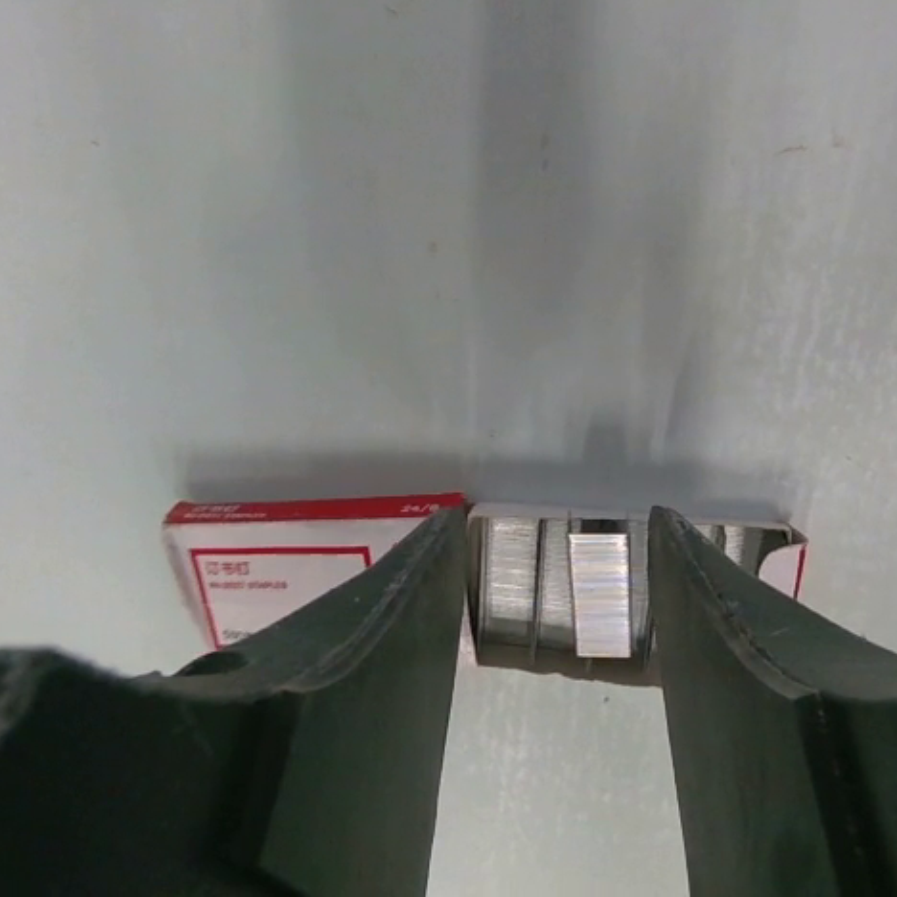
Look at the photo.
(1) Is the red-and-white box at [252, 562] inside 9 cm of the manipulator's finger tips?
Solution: Yes
